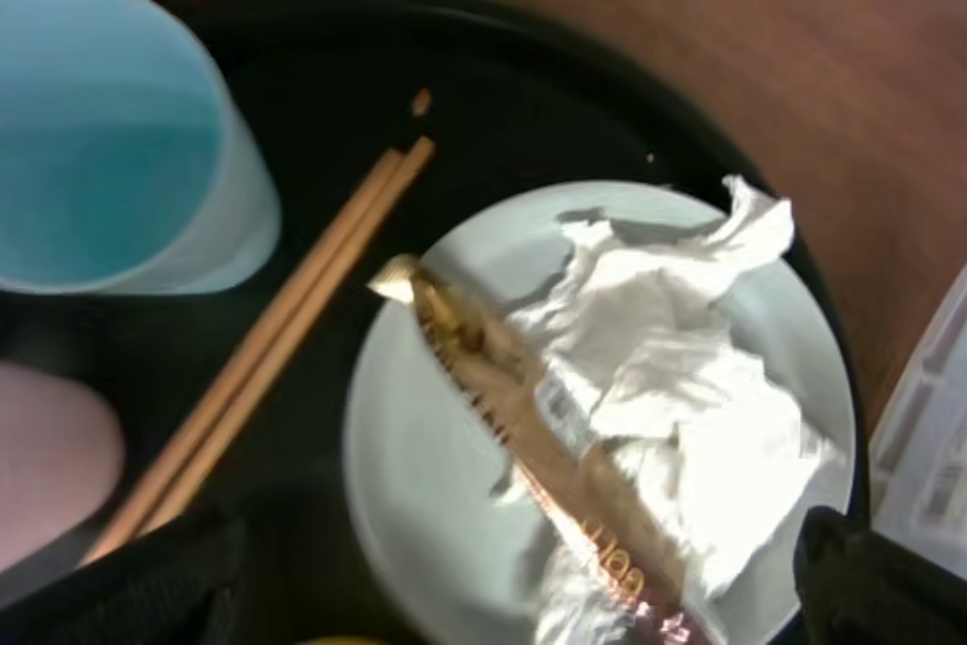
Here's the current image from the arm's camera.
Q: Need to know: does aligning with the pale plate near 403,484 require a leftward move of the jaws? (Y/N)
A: Y
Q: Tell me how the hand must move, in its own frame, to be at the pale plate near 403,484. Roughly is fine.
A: left by 0.04 metres, then down by 0.07 metres, then forward by 0.10 metres
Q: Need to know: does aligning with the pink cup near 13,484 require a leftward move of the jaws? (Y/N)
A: Y
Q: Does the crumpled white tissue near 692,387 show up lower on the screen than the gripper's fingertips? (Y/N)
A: N
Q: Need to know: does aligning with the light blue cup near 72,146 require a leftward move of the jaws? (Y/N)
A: Y
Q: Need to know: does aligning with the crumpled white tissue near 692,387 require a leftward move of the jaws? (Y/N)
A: N
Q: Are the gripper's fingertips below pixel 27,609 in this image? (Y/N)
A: N
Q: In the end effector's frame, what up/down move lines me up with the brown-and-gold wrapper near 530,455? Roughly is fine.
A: down by 0.05 metres
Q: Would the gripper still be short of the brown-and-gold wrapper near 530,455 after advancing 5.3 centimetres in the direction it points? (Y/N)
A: Y
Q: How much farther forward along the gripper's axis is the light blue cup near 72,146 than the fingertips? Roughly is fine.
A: 0.10 metres
